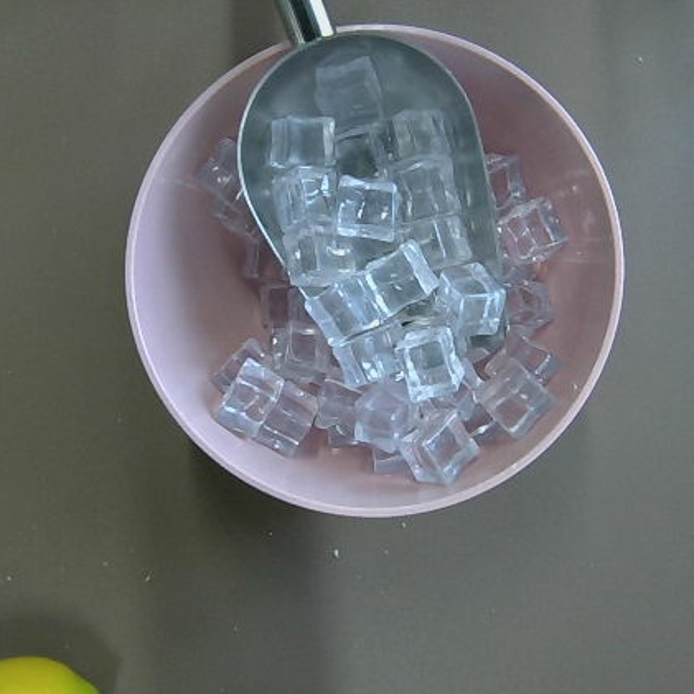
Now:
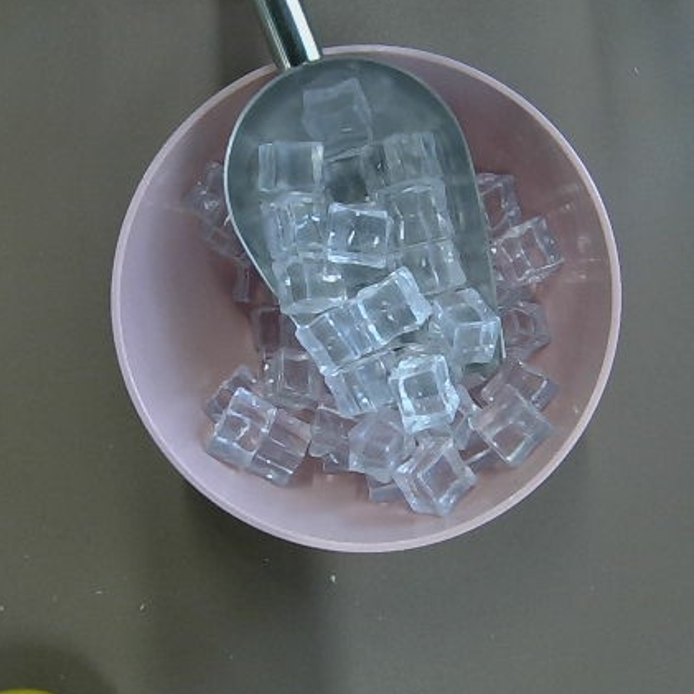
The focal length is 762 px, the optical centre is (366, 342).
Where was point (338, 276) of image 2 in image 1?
[347, 249]
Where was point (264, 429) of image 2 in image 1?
[273, 398]
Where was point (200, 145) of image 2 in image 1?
[213, 121]
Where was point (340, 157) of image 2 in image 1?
[350, 134]
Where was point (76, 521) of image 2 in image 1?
[84, 493]
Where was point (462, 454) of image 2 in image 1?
[466, 425]
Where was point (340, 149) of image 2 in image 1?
[350, 126]
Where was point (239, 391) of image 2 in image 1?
[248, 362]
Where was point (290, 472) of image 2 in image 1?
[297, 443]
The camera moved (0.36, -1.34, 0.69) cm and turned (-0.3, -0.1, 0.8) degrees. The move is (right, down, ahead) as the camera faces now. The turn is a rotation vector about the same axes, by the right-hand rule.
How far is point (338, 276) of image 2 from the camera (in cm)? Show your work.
In image 1: (347, 249)
Lens distortion: small
With the camera's turn undone = (347, 249) rotated by (0.3, 0.1, -0.8) degrees = (347, 245)
Disparity in y = 245 - 276 = -31 px
Pixels from centre = 245 - 342 = -97 px
Depth = (focal length × move down - pixels from centre × move ahead) / disparity = (762 × (-1.34) - (-97) × 0.69) / (-31) = (-1021.08 - (-66.93)) / (-31) = -954.15 / (-31) = 30.8 cm
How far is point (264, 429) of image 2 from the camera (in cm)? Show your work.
In image 1: (273, 398)
Lens distortion: small
With the camera's turn undone = (273, 398) rotated by (0.3, 0.1, -0.8) degrees = (275, 395)
Disparity in y = 395 - 429 = -34 px
Pixels from centre = 395 - 342 = 53 px
Depth = (focal length × move down - pixels from centre × move ahead) / disparity = (762 × (-1.34) - 53 × 0.69) / (-34) = (-1021.08 - 36.57) / (-34) = -1057.65 / (-34) = 31.1 cm
